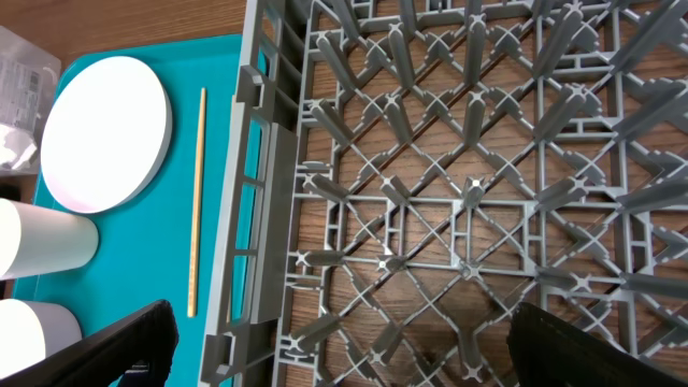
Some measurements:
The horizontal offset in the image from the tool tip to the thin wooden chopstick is fifteen centimetres to the left.
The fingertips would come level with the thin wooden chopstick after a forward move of thirty-one centimetres.
